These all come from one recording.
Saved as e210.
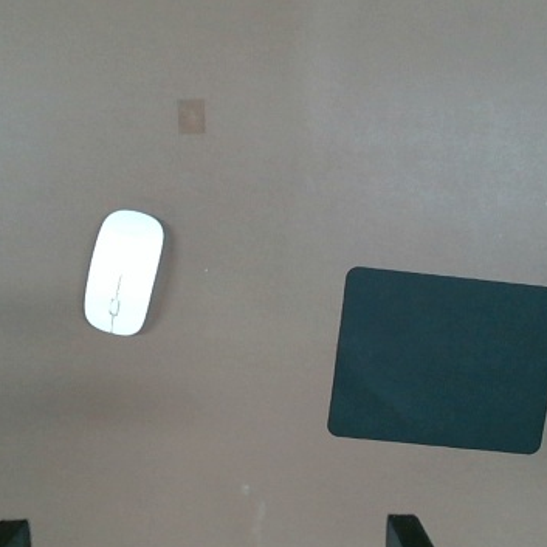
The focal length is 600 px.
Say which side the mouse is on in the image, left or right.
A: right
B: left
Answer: B
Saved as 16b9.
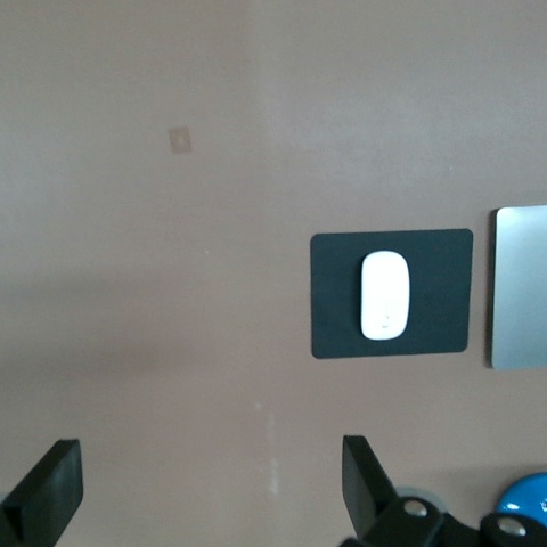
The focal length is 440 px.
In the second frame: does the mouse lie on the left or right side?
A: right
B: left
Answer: A
